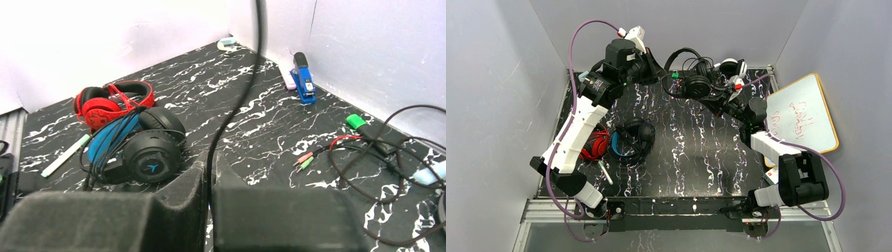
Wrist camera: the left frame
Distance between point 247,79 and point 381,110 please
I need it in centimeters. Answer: 33.0
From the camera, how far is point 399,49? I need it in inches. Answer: 16.3
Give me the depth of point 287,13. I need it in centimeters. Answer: 60.3
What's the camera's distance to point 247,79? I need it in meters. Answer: 0.647
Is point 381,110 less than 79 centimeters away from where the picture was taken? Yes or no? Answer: yes
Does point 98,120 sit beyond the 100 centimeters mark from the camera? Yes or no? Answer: no
